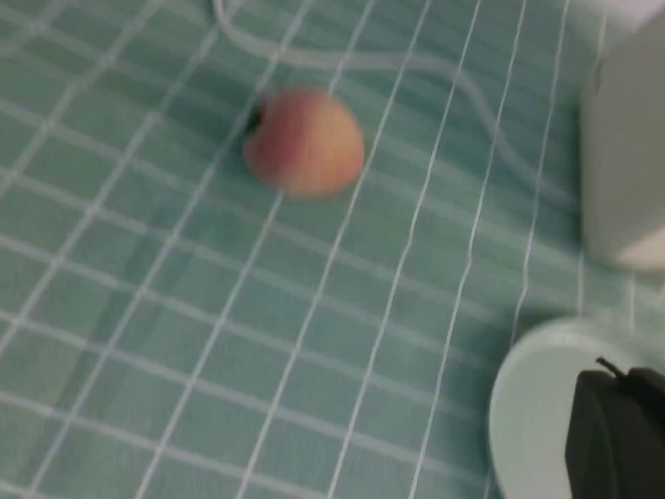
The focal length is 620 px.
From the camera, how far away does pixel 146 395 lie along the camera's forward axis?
0.34m

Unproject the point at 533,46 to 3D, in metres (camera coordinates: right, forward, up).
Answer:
(0.187, 0.576, 0.189)

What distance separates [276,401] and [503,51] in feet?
1.24

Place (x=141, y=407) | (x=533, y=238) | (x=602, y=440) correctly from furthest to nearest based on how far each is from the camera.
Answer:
1. (x=533, y=238)
2. (x=141, y=407)
3. (x=602, y=440)

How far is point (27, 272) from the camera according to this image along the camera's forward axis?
34.3cm

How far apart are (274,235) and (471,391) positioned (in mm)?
163

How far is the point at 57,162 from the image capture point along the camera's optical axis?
374 millimetres

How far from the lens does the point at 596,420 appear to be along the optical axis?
9.6 centimetres

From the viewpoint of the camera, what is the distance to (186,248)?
0.38 metres

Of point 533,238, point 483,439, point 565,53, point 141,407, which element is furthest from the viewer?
point 565,53

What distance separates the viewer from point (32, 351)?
1.076 ft

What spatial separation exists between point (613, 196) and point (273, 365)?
282 mm

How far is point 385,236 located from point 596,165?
0.624 ft

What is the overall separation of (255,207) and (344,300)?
0.270 ft

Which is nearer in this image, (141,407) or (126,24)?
(141,407)

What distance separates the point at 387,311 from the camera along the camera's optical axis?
1.331 feet

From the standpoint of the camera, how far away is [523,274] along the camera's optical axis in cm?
45.7

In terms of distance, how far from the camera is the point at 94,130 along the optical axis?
1.278 ft

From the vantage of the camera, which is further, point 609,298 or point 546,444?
point 609,298

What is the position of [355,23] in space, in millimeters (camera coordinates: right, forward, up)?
(19, 500, 179)

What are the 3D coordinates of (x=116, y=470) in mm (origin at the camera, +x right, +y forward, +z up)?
(-107, 318, -110)

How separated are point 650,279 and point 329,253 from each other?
279mm

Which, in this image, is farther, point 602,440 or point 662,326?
point 662,326
